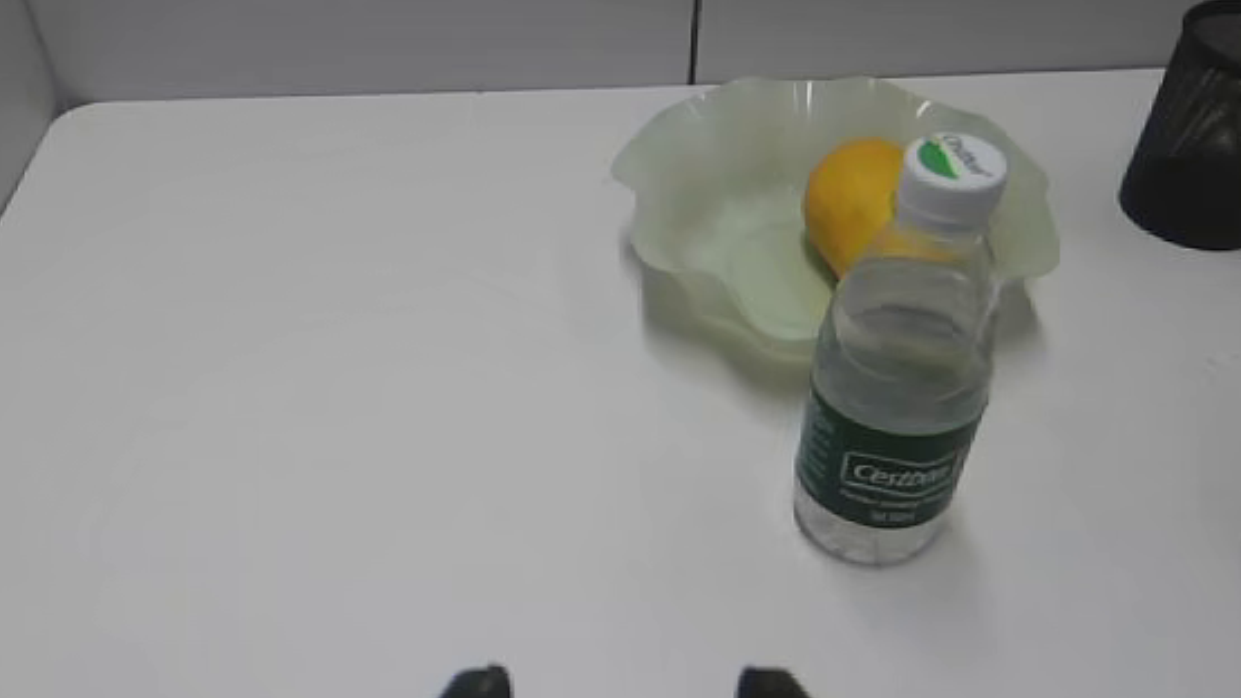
Is the bottle less broad than 40 mm?
No.
Keeping the camera still, which direction would the bottle have to move to be centred left-to-right in the image? Answer left or right.
Left.
